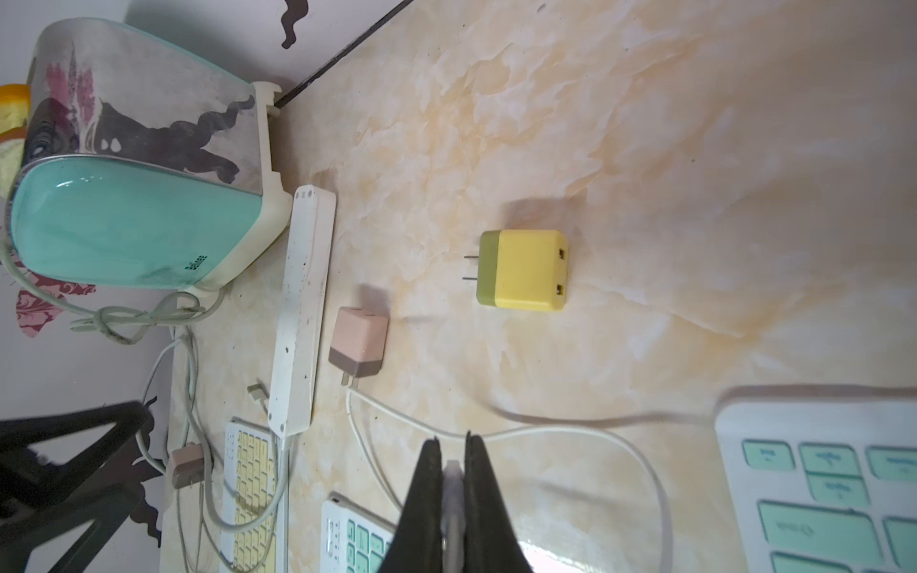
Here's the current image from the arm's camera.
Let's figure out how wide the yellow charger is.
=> 5.0cm
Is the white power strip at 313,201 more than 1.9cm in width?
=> yes
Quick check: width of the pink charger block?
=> 4.4cm
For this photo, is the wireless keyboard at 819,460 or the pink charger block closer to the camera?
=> the wireless keyboard
